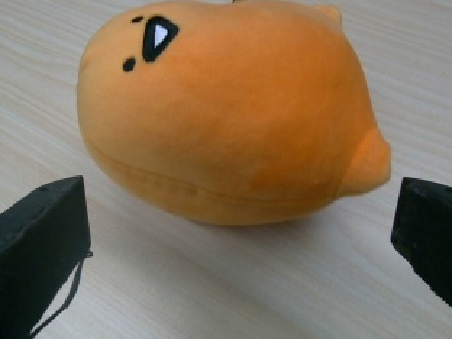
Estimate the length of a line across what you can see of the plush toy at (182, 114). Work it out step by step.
Real size ~ 11.7 cm
Opposite edges: (79, 119), (371, 105)
Size in the image = sqrt((371 - 79)**2 + (119 - 105)**2) = 292 px
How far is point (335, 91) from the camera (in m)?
0.121
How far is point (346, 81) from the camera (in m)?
0.124
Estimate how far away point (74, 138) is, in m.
0.225
